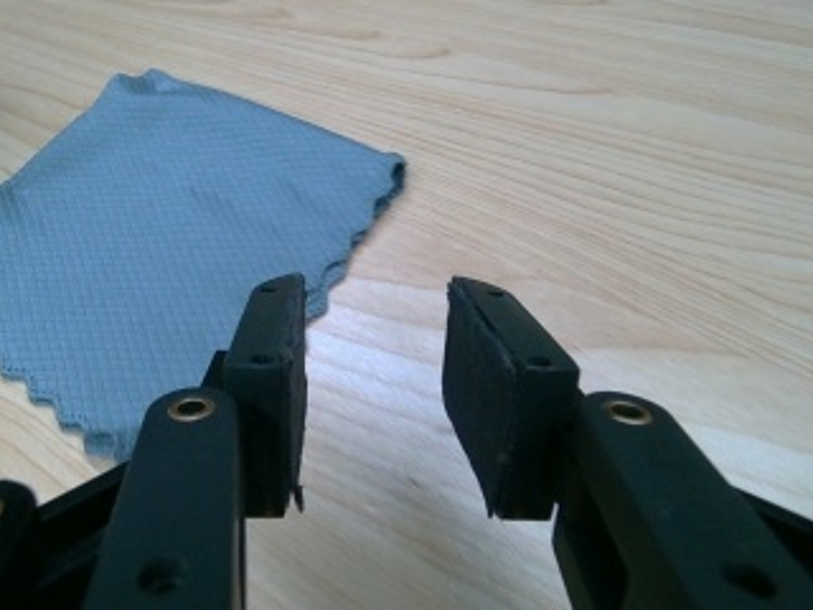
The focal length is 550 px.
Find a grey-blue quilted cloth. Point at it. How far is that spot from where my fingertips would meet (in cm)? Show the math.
Where the fingertips would meet: at (375, 336), depth ≈ 11.2 cm
Grey-blue quilted cloth: at (191, 196), depth ≈ 19.4 cm
Forward = object depth - fingertip depth = 19.4 - 11.2 = 8.2 cm
Right of the fingertips ≈ -5.8 cm
Down from the fingertips ≈ -4.4 cm
Total distance = sqrt(forward^2 + right^2 + down^2) = sqrt(8.2^2 + (-5.8)^2 + (-4.4)^2) = 11.0 cm
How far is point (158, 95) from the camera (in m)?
0.224
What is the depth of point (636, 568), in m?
0.050
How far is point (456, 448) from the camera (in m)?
0.136
